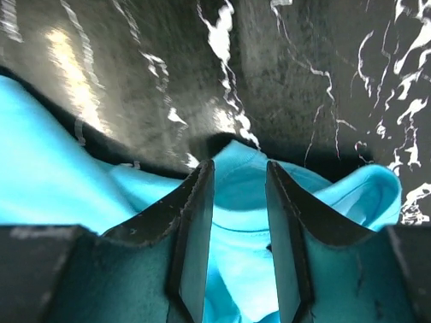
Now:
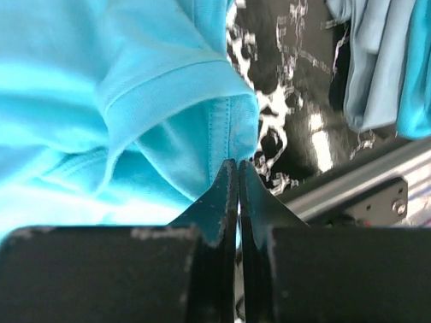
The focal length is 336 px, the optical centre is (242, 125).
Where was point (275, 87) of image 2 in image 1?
hidden
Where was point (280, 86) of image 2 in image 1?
hidden
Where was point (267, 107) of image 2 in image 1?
hidden
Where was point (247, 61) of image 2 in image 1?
hidden
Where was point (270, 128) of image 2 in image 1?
hidden
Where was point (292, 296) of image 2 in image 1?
on the gripper
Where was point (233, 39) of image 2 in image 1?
hidden
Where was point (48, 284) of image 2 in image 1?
on the gripper
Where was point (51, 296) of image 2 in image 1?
on the gripper
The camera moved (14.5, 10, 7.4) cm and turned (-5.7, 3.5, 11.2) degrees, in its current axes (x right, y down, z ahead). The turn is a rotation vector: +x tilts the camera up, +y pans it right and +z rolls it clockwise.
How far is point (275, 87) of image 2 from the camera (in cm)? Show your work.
Match in image 1: hidden, so can't triangulate
Depth by eye ≈ 25.4 cm
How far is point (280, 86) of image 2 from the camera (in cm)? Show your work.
Match in image 1: hidden, so can't triangulate
Depth by eye ≈ 25.5 cm
